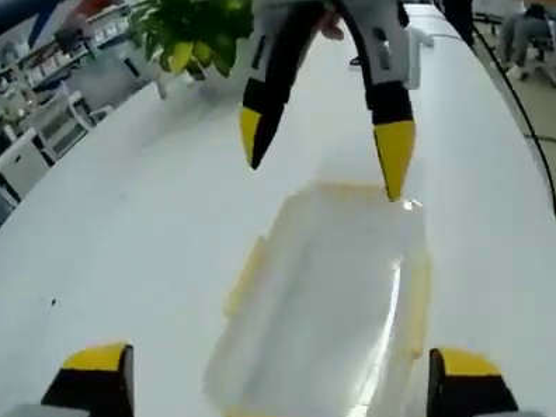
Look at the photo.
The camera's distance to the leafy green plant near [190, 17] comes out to 0.473 metres.
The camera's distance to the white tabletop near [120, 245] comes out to 0.367 metres.
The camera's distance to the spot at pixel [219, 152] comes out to 0.462 metres.
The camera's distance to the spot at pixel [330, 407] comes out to 0.172 metres.
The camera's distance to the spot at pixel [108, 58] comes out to 2.100 metres.
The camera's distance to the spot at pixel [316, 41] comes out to 0.859 metres.
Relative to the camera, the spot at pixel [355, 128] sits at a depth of 0.411 metres.
